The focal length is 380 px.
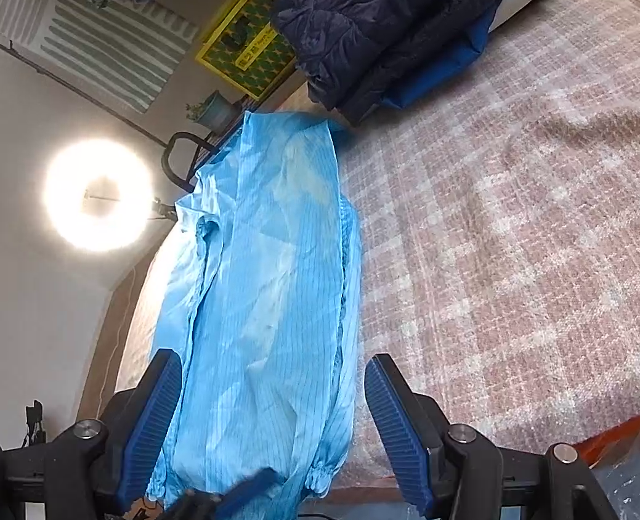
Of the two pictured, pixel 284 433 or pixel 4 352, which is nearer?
pixel 284 433

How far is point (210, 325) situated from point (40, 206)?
7.809 ft

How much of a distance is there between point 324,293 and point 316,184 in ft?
0.421

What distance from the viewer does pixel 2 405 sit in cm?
175.9

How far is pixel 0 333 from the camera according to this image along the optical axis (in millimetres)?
1955

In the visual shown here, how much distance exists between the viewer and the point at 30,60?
100.8cm

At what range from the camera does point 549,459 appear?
0.065 metres

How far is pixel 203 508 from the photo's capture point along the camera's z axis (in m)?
0.211

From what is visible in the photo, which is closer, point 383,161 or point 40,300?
point 383,161

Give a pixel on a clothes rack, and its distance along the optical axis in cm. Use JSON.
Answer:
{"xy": [40, 69], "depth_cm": 105.1}

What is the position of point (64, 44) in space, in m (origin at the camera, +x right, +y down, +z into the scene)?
(-0.897, -0.796, 0.977)

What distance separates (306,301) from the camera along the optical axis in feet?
1.017

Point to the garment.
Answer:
(277, 291)

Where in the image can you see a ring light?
(92, 194)

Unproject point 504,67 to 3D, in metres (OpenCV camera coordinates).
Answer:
(0.162, -0.159, 0.263)

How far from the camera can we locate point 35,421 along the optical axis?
67.07 inches

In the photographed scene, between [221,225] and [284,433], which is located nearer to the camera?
[284,433]

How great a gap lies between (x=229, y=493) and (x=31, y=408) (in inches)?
98.80

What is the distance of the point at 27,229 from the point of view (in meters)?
2.206

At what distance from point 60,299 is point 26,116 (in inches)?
60.73
